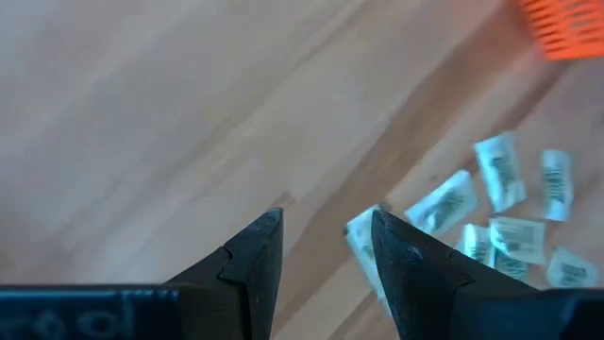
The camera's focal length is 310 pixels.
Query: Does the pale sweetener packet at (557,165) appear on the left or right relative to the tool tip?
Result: Right
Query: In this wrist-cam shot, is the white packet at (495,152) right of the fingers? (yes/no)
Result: Yes
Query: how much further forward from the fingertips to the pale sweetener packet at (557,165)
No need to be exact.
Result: About 0.16 meters
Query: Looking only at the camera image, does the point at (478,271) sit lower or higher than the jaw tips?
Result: Lower
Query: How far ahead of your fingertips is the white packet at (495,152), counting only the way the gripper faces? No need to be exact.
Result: About 0.14 meters
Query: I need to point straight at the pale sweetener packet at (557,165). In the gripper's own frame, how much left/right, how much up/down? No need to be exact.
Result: Right by 0.21 meters, down by 0.03 meters
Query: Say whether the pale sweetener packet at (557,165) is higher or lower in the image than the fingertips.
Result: Higher
